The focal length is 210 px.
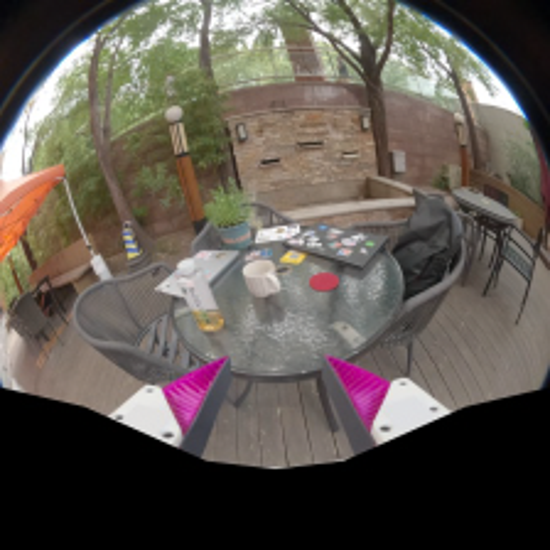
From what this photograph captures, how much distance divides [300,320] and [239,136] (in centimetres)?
354.0

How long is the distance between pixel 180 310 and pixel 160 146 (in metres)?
2.94

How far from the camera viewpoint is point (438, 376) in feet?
2.80

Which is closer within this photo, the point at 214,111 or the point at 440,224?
the point at 440,224

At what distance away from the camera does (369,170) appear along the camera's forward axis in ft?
11.55

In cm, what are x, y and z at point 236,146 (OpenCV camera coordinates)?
(-66.6, -215.6, 311.9)

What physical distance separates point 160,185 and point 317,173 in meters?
2.62

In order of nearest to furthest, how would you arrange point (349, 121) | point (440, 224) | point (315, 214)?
point (440, 224) < point (315, 214) < point (349, 121)

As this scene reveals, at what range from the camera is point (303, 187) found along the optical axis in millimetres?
3632

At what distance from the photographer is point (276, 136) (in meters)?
3.10

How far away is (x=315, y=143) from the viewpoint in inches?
126.41

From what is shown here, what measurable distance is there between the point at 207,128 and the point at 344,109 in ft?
7.99

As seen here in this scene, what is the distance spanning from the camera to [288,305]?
1.880 ft

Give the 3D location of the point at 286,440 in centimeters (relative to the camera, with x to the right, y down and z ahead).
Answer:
(4.8, 82.9, 82.1)

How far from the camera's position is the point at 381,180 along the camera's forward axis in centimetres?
313.1

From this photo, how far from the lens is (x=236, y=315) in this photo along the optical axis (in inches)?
22.57

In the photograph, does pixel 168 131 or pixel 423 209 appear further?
pixel 168 131
